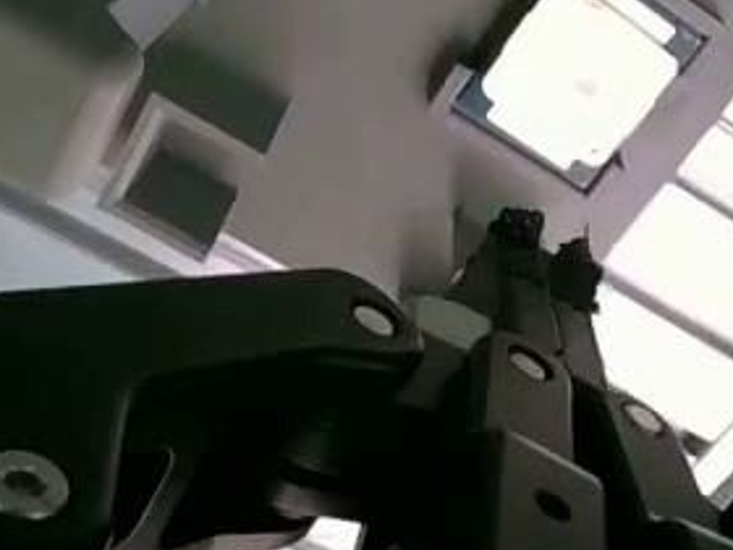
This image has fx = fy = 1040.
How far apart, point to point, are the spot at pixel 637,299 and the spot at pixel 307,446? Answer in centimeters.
24.8 centimeters
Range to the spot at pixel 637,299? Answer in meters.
0.339 meters
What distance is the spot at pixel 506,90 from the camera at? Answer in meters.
0.289 meters
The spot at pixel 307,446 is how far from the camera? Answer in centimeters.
11.1 centimeters
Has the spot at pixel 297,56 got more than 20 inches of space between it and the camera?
no
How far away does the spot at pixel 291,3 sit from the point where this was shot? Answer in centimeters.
29.8 centimeters
